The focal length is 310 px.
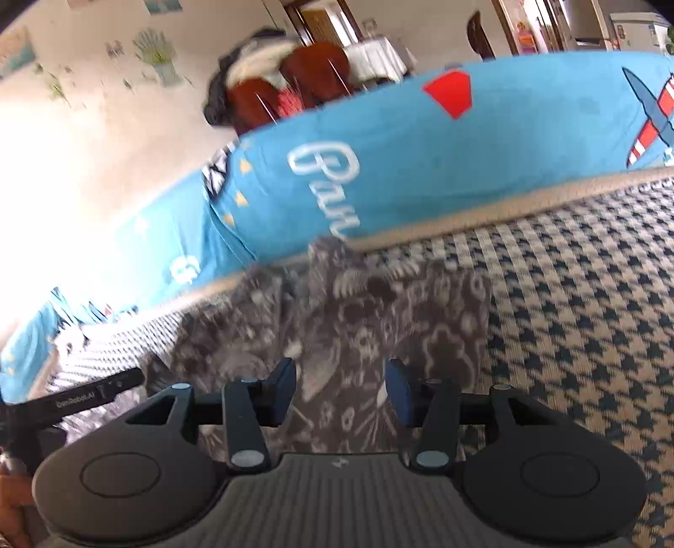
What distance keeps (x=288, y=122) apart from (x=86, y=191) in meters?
1.220

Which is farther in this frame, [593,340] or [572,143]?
[572,143]

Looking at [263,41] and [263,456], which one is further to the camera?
[263,41]

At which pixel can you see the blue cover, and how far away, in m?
(421,148), 0.329 m

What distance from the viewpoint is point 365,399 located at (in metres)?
0.213

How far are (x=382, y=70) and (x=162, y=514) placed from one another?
2000 millimetres

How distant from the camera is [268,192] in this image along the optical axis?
0.398 metres

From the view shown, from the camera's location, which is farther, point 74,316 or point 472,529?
point 74,316

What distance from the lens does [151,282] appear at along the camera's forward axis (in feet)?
1.731

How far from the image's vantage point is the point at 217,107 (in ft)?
4.730

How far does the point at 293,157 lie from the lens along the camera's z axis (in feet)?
1.219

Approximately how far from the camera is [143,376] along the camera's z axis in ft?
0.835

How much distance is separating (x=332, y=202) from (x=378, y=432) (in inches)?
11.10

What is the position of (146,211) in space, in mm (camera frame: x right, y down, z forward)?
(-350, -146, 481)

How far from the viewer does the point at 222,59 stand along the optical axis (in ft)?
4.089

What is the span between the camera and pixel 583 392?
0.152 m

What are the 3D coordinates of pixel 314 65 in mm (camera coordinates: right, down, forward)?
(-123, -1154, 1294)

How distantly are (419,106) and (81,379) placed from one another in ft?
2.556
